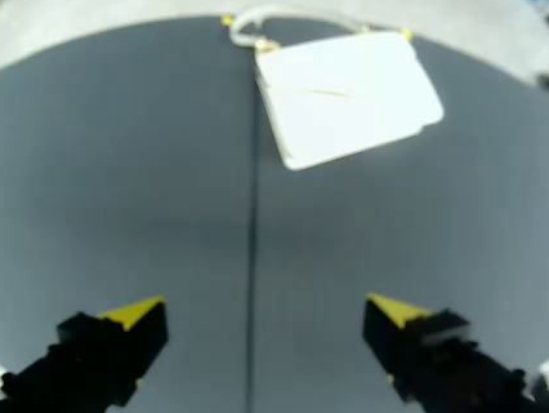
<question>Estimate how far from the lens the point at (170, 40) is.</question>
<answer>31.2 cm</answer>
<question>Give me the direct distance from the point at (170, 40) to the point at (259, 251).</question>
<answer>31.1 cm</answer>
<question>For this image, is the camera closer to the point at (459, 12) or not, when compared with the point at (138, 72)? True or false?</question>
<answer>false</answer>
<question>Tell me the distance from the viewpoint to the point at (259, 251).</question>
<answer>32.5 cm</answer>
